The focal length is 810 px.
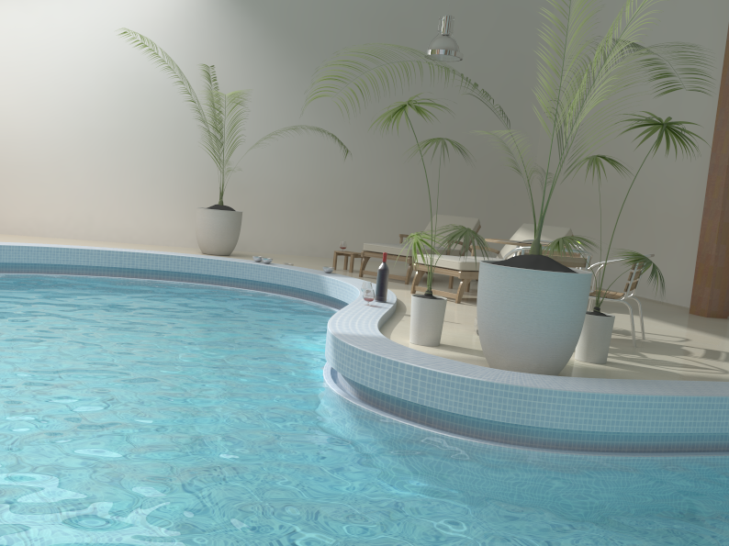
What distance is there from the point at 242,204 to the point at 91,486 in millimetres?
9699

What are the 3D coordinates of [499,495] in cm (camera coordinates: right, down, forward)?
(58, 95, 348)

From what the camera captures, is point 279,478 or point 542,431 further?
point 542,431

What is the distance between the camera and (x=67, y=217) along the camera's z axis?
39.0 feet

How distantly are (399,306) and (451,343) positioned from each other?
185cm

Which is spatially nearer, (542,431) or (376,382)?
(542,431)

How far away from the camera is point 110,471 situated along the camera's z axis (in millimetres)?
3308

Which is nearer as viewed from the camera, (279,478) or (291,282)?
(279,478)

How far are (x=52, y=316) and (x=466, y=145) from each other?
27.5 ft

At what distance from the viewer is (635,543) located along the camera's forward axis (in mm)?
3087

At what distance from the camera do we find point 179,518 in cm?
291

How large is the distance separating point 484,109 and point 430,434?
10045mm

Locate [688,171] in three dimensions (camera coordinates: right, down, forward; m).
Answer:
(4.02, -1.26, 10.20)

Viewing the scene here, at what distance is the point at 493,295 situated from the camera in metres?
4.70

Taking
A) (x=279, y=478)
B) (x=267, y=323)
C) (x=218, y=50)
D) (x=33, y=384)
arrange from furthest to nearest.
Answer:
1. (x=218, y=50)
2. (x=267, y=323)
3. (x=33, y=384)
4. (x=279, y=478)

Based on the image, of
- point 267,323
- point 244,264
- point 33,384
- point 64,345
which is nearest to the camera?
point 33,384

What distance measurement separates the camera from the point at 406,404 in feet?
15.1

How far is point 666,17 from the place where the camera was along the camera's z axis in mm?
10834

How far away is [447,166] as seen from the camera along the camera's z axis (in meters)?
13.5

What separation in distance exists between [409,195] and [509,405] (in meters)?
9.38

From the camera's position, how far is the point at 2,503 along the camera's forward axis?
9.45 feet

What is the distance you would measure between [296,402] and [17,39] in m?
9.04

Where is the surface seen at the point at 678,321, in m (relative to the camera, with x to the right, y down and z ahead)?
(3.29, 0.51, 8.57)
